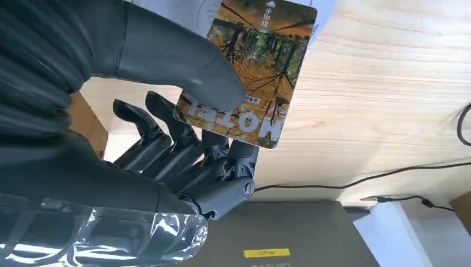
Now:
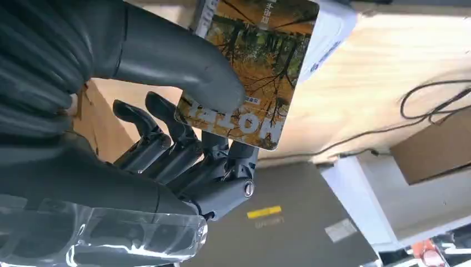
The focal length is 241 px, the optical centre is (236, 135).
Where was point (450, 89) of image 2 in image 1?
out of view
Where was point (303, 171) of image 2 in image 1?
[326, 207]
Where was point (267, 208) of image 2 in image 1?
[272, 249]
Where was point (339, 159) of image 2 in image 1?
[376, 204]
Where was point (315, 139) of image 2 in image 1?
[337, 164]
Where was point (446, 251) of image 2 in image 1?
out of view
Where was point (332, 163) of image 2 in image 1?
[368, 209]
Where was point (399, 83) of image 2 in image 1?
[449, 84]
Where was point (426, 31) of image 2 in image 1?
out of view
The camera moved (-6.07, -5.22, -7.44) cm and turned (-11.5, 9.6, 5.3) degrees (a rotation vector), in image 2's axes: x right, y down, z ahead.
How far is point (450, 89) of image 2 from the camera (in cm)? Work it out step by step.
Match in image 1: out of view, so can't triangulate
Depth by eye ~ 42.2 cm
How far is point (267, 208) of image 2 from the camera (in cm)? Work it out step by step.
Match in image 1: (272, 249)
Lens distortion: small
Corrected for the turn = (272, 249) rotated by (11.5, -9.6, -5.3) degrees = (238, 192)
Parallax in x = 238 - 267 = -29 px
Pixels from centre = 238 - 236 = 2 px
Depth = (focal length * move right - pixels from centre * move ahead) / parallax = (241 * (-6.07) - 2 * (-7.44)) / (-29) = (-1462.87 - (-14.88)) / (-29) = -1447.99 / (-29) = 49.9 cm
